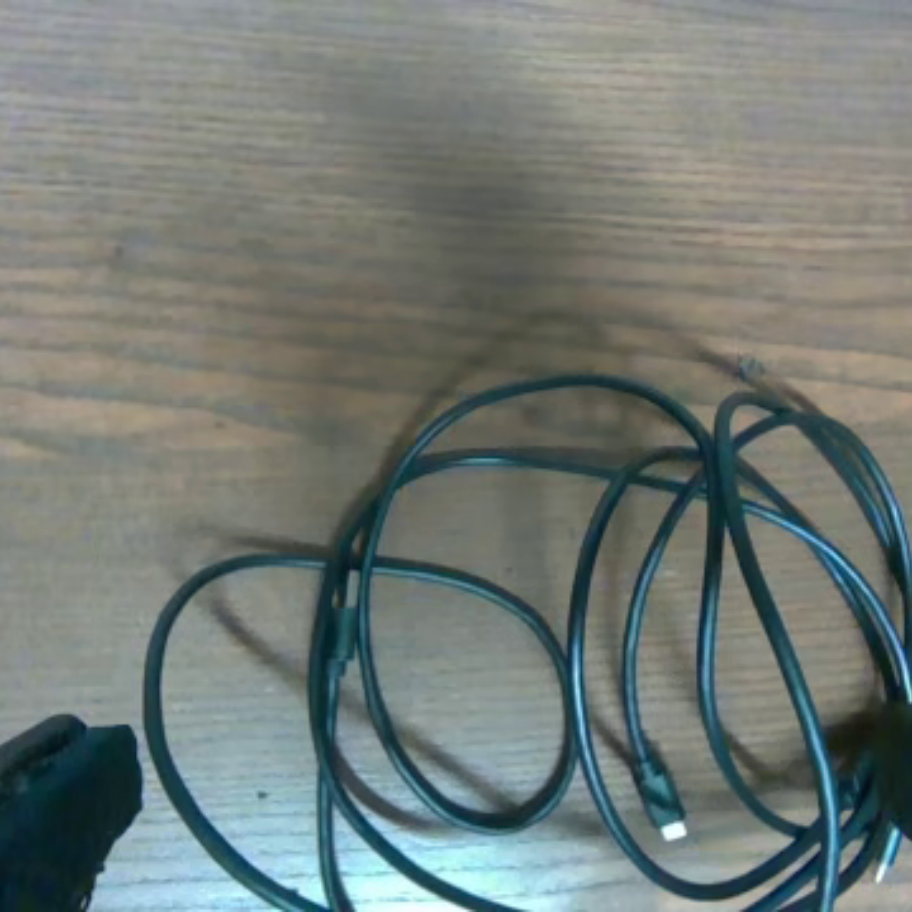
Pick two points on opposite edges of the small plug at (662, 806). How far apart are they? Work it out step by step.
Actual size ~ 2.8 cm
Edges: (647, 761), (674, 840)
Size in the image = sqrt((674 - 647)**2 + (840 - 761)**2) = 83 px
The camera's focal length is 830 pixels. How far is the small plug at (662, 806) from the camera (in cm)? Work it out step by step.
Distance = focal length * actual size / size in the image = 830 * 2.8 / 83 = 28.0 cm
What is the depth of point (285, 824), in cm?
26.2
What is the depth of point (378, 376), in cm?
30.1
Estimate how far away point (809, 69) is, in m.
0.365
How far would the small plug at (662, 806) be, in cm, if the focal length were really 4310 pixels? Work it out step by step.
Distance = focal length * actual size / size in the image = 4310 * 2.8 / 83 = 145.4 cm
